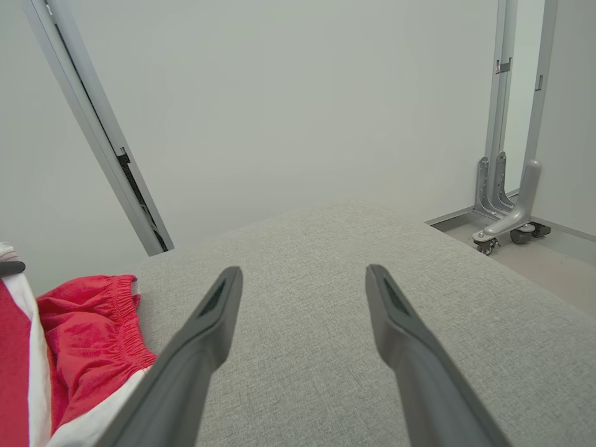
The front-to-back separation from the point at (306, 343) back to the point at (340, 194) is sixty-one centimetres.
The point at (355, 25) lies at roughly seventy-one centimetres from the camera.
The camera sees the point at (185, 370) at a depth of seven centimetres.
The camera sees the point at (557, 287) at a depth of seventy-four centimetres.
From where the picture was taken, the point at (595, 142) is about seventy centimetres away.
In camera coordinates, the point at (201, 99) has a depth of sixty-eight centimetres.
